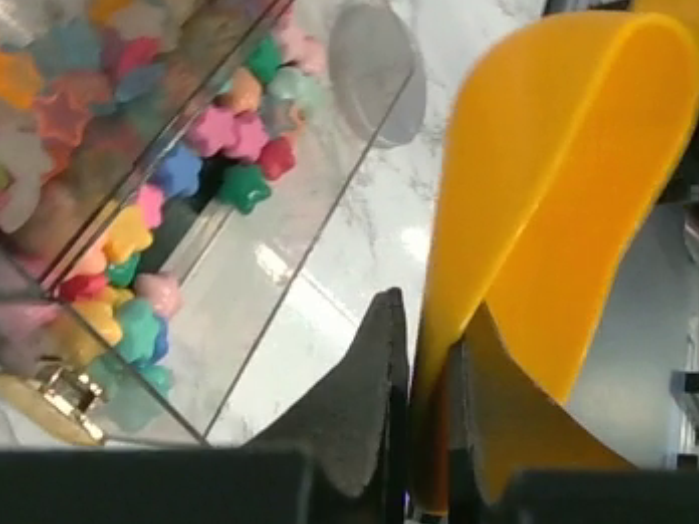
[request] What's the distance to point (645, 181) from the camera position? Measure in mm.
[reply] Point (645, 181) sits about 177 millimeters away.
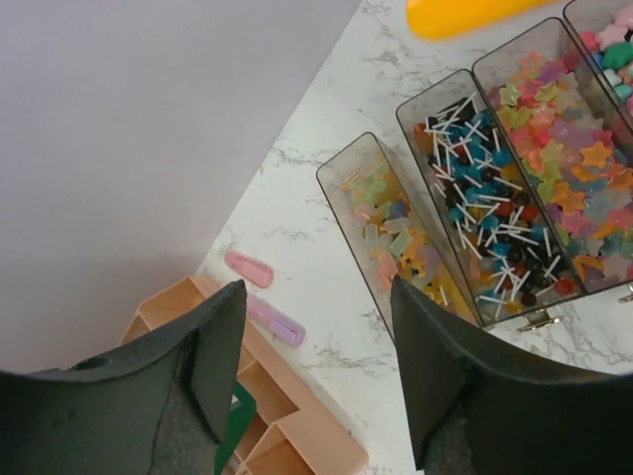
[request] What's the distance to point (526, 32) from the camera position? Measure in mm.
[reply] Point (526, 32) sits about 349 millimeters away.
